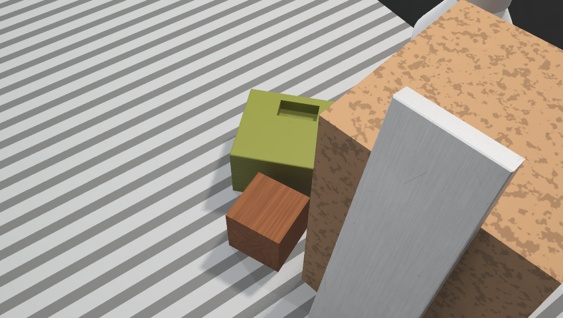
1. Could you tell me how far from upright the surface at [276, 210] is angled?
90°
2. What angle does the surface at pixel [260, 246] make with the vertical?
0°
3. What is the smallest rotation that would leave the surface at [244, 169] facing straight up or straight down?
90°
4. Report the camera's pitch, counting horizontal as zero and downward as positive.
53°
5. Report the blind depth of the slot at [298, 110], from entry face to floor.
1 cm
